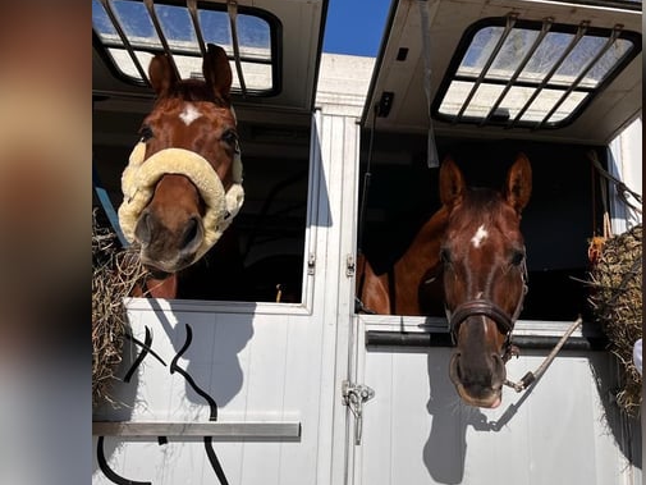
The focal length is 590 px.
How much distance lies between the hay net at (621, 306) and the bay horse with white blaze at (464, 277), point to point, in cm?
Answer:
The distance is about 57.9 cm.
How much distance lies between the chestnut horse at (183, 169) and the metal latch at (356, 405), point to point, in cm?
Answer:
The distance is about 95.3 cm.
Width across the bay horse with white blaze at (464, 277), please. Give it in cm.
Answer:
Something like 69.5 cm.
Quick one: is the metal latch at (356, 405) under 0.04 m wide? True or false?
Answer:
false
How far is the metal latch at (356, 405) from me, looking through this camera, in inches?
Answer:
76.9 in, roughly.
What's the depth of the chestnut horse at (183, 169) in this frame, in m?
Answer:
It's about 1.545 m away.
